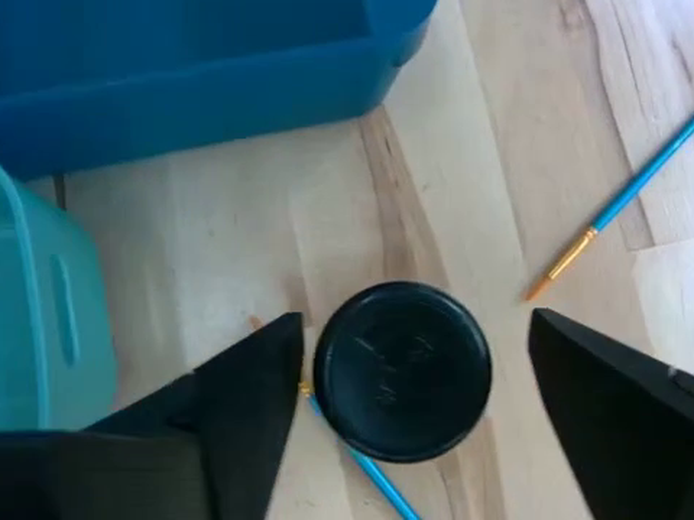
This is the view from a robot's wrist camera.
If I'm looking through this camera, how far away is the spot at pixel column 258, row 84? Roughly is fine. 14 centimeters
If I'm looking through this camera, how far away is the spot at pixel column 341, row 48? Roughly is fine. 13 centimeters
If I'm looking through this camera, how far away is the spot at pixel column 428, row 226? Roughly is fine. 19 centimeters
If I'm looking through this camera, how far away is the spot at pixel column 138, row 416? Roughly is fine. 6 centimeters
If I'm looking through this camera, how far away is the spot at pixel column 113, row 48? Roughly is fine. 20 centimeters
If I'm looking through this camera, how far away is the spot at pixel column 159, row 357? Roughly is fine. 18 centimeters
